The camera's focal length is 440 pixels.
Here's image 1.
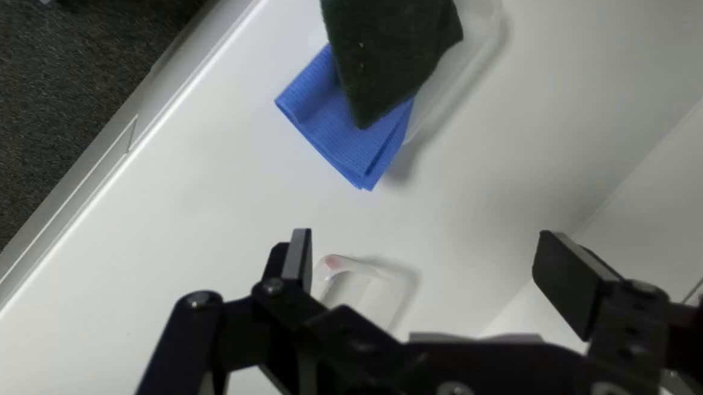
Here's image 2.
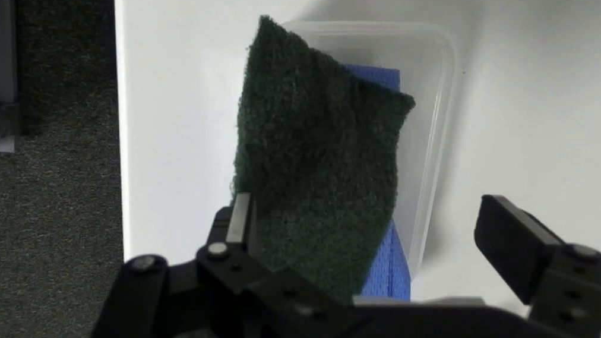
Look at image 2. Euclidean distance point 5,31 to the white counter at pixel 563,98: 98.3 centimetres
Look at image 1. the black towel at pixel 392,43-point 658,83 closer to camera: The black towel at pixel 392,43
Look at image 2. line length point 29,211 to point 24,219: 2.8 centimetres
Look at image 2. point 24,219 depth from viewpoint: 109.8 centimetres
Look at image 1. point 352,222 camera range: 50.0 centimetres
